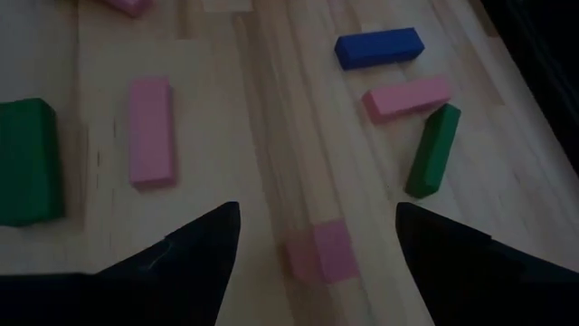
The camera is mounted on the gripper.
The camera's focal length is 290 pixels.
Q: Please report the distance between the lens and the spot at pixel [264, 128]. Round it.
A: Around 22cm.
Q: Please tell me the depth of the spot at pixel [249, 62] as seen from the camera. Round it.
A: Around 23cm.
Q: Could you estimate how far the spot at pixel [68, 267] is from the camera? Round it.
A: Around 16cm.
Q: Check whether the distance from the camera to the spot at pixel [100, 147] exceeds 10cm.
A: Yes.
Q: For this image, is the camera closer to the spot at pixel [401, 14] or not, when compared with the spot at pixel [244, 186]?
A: No.
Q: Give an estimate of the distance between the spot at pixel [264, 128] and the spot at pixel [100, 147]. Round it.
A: Around 11cm.
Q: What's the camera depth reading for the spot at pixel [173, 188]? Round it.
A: Around 19cm.
